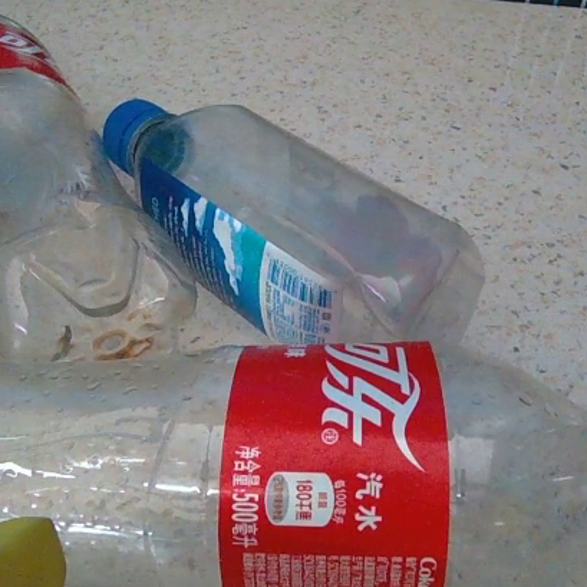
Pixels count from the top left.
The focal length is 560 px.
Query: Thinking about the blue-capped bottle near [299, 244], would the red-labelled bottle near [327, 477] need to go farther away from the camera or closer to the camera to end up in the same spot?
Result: farther
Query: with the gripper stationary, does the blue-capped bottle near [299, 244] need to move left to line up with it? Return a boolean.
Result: false
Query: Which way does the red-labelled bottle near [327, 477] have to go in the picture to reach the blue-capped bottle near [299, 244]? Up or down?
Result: up
